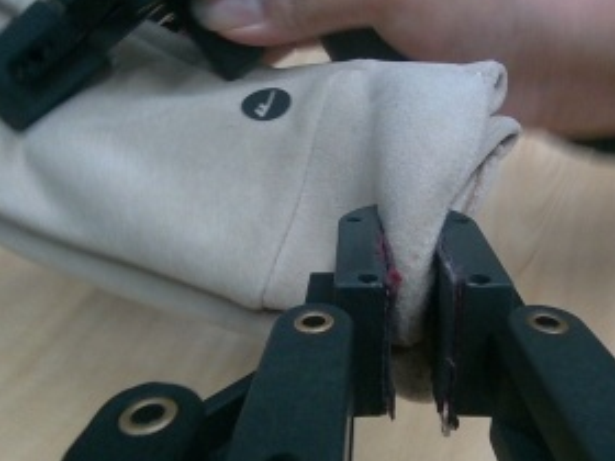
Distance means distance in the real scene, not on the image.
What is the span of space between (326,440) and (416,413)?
0.145 m

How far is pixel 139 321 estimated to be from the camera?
0.238 m

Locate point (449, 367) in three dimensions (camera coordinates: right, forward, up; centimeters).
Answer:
(2.4, 7.8, -2.3)

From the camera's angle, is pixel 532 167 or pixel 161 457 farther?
pixel 532 167

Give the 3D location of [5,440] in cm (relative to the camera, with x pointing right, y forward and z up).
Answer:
(-12.0, 20.3, -8.4)

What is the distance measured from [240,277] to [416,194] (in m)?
0.051

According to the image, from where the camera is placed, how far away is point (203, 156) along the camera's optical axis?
13.6cm

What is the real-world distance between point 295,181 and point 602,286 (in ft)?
0.553

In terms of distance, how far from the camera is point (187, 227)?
129 mm

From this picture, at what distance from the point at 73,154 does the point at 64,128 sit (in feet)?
0.033

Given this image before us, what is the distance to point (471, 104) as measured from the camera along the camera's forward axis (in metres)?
0.101

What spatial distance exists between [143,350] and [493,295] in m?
0.189

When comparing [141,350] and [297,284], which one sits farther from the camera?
[141,350]

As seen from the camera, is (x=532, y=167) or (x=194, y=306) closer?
(x=194, y=306)

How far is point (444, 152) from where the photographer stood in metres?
0.097

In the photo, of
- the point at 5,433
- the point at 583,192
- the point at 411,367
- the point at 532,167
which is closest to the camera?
the point at 411,367

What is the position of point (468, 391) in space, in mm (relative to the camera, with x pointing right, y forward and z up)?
(27, 78, -27)

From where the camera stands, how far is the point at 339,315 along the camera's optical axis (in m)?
0.072

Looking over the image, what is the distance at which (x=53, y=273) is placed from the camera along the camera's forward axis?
0.274 m

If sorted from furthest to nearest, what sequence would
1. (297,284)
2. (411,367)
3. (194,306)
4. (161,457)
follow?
(194,306), (297,284), (411,367), (161,457)

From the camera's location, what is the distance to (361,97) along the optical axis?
0.121m

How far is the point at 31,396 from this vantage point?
21.7 cm

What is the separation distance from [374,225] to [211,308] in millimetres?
66
